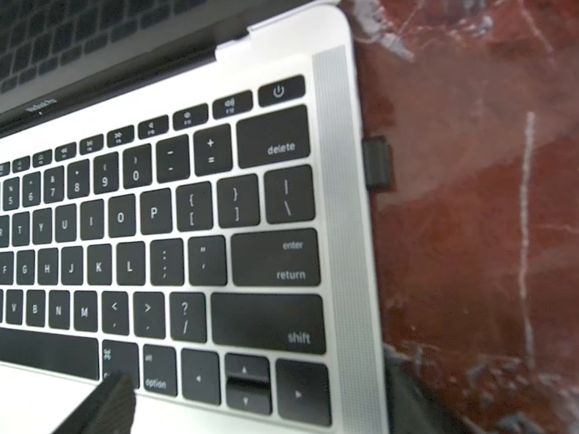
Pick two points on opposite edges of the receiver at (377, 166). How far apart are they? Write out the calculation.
Real span ≈ 1.5 cm
Edge pixels: (375, 136), (380, 191)
Span in the image = sqrt((380 - 375)^2 + (191 - 136)^2) = 55 px
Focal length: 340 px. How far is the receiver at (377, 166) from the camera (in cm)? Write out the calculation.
Depth = focal length * real span / span in the image = 340 * 1.5 / 55 = 9.3 cm
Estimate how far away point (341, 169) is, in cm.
10.1
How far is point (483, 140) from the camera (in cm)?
9.3
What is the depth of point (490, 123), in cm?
9.2
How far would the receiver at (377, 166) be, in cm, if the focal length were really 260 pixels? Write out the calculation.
Depth = focal length * real span / span in the image = 260 * 1.5 / 55 = 7.1 cm
